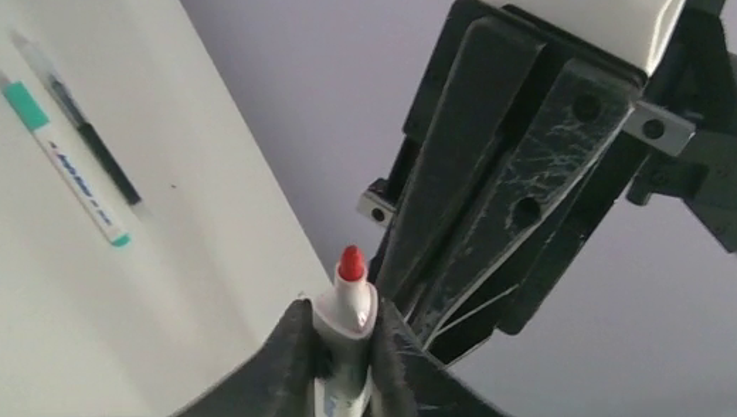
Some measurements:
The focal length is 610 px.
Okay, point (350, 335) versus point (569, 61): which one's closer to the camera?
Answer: Going with point (350, 335).
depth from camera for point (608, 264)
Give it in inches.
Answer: 27.3 inches from the camera.
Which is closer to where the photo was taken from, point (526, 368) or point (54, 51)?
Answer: The closer one is point (54, 51).
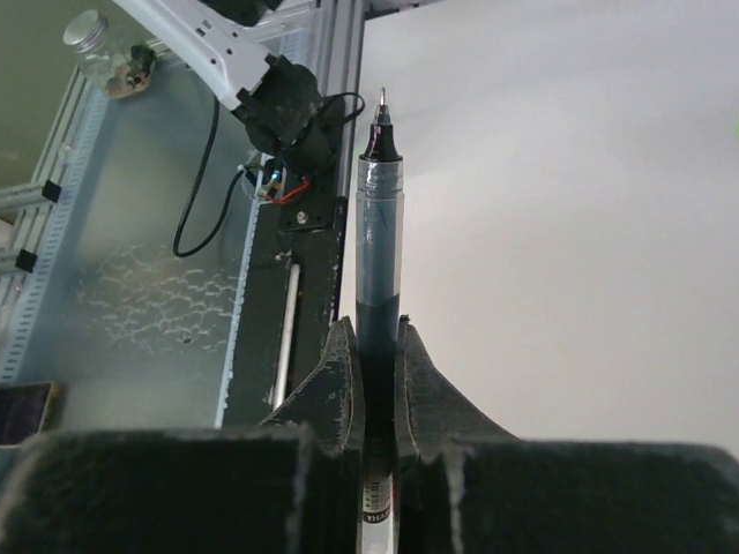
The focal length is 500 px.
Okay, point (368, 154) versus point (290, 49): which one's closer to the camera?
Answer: Going with point (368, 154).
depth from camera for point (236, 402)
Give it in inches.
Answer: 21.2 inches from the camera.
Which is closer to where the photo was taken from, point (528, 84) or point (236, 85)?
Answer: The closer one is point (236, 85).
